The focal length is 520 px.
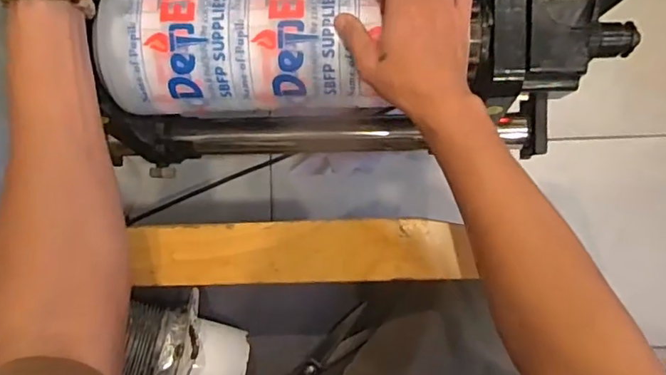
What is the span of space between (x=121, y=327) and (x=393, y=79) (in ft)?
0.950

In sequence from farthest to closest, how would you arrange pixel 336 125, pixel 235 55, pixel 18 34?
pixel 336 125 → pixel 235 55 → pixel 18 34

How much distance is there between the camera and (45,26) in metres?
0.358

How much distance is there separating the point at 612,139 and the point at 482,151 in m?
0.790

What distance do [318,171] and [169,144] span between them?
0.370 metres

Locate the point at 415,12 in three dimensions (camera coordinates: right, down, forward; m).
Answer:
(0.066, -0.140, 0.437)

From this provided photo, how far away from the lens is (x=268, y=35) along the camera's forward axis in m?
0.492

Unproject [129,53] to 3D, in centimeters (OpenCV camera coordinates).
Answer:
(-19.4, -12.5, 50.0)

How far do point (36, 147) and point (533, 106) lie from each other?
55.2 cm

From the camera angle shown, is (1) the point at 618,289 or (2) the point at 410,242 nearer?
(2) the point at 410,242

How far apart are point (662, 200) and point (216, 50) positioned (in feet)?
2.939

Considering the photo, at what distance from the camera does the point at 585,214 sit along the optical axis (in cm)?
107.7

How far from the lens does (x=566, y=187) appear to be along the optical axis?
110.1cm

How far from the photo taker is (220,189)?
101.4 centimetres

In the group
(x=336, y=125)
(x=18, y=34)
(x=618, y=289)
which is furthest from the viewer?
(x=618, y=289)

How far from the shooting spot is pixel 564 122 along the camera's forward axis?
42.62 inches

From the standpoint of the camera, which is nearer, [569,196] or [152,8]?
[152,8]

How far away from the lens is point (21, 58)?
35.5cm

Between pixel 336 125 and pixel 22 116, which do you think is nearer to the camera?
pixel 22 116

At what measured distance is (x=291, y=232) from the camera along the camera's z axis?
0.497 metres

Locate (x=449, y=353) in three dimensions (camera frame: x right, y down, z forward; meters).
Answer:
(0.127, 0.184, 0.556)

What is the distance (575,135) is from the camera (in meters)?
1.078

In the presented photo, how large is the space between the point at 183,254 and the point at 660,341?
37.64 inches
